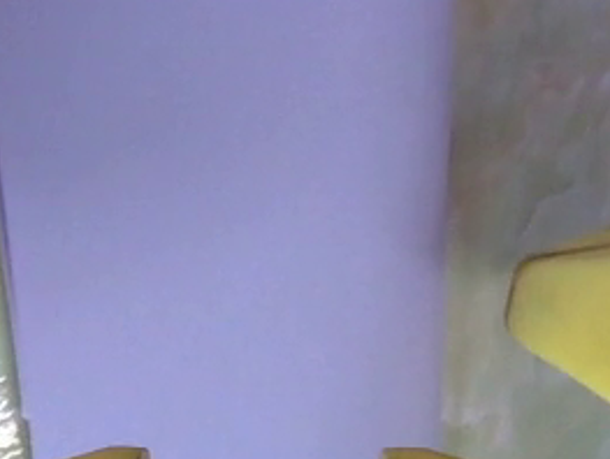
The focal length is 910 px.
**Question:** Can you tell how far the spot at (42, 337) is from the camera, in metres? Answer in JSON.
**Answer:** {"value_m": 0.130}

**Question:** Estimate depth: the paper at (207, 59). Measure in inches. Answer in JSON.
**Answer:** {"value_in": 5.6}

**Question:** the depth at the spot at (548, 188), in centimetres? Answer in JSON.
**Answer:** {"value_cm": 23.5}

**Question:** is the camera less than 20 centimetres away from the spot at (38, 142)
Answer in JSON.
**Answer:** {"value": true}

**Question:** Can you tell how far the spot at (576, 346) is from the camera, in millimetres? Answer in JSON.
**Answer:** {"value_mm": 166}

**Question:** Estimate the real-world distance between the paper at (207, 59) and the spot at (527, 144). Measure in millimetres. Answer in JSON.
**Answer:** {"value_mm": 106}

